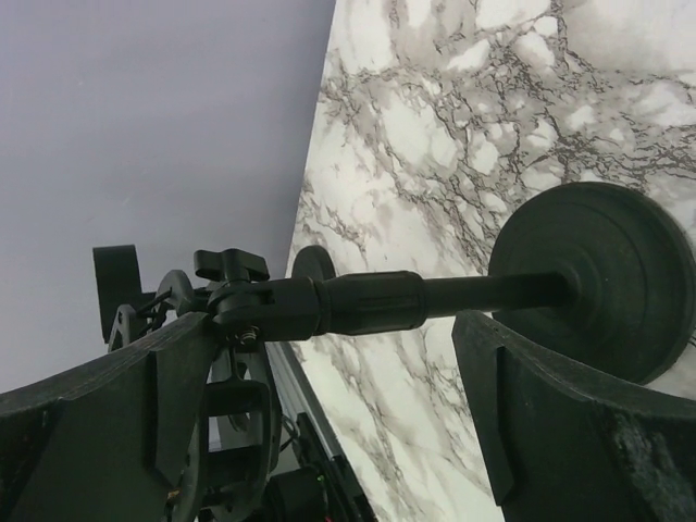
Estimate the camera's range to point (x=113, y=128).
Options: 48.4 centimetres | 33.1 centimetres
48.4 centimetres

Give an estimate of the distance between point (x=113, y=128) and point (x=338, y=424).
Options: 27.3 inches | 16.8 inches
16.8 inches

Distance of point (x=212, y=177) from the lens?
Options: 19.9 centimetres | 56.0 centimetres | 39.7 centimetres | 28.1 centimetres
56.0 centimetres

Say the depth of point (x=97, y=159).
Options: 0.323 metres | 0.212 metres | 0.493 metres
0.493 metres

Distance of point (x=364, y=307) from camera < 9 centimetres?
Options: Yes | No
No

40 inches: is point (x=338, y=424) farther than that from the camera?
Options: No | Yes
No

